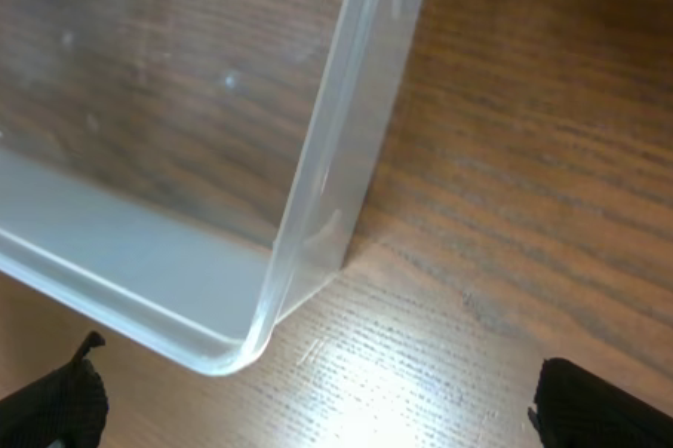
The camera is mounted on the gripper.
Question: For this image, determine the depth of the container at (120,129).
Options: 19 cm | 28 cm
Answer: 28 cm

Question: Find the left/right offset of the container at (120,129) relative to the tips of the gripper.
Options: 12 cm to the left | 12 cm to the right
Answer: 12 cm to the left

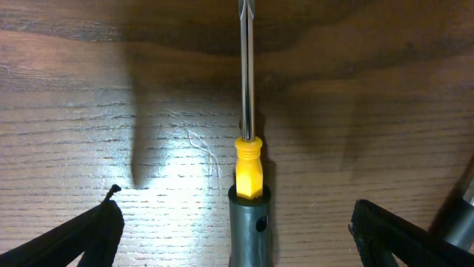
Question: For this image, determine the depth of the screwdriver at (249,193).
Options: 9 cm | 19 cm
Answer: 9 cm

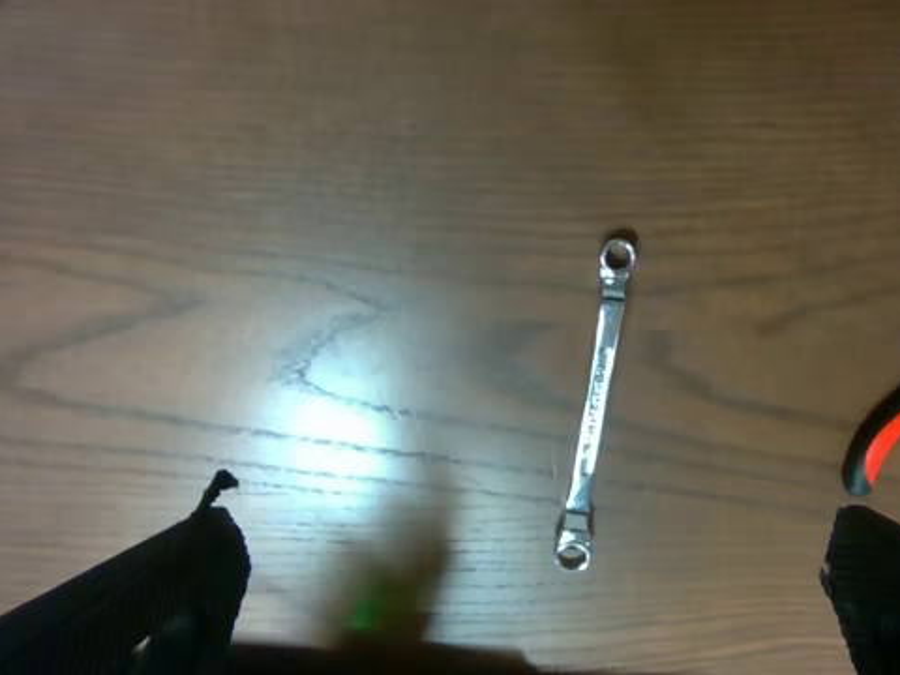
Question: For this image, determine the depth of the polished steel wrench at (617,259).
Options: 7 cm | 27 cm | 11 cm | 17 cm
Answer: 27 cm

